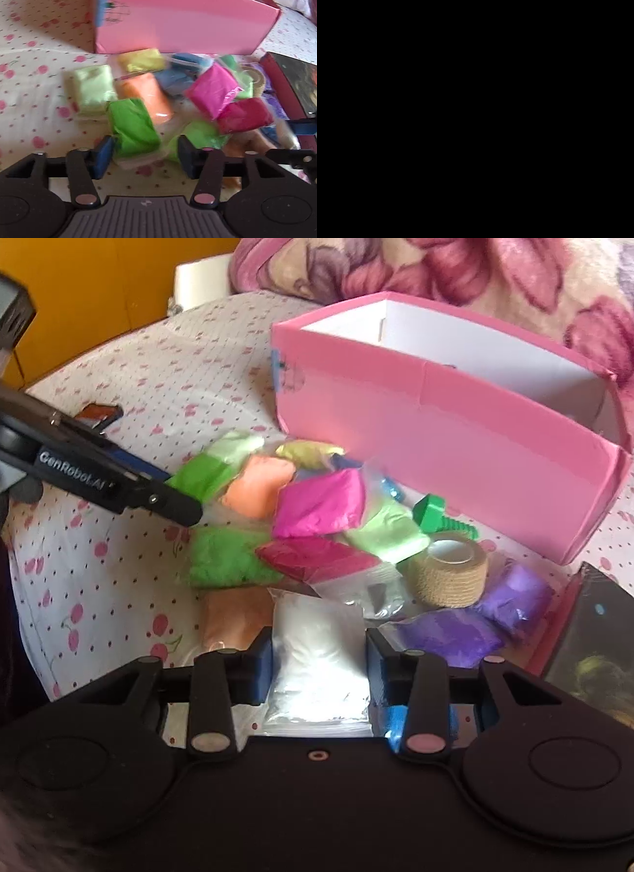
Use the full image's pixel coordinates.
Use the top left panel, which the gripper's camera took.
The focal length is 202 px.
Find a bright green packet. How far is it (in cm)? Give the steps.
Location: (133, 124)
Edges: (129, 98), (138, 156)
Apparent size = sqrt((138 - 129)^2 + (156 - 98)^2) = 59 px
Physical size ≈ 5.0 cm
Distance = focal length * physical size / apparent size = 202 * 5.0 / 59 = 17.1 cm
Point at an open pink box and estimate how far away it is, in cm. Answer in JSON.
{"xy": [174, 25], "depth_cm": 23.2}
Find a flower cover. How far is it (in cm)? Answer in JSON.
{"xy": [309, 84], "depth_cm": 27.7}
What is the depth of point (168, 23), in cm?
22.8
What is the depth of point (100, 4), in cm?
18.6
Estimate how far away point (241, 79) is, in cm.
22.6
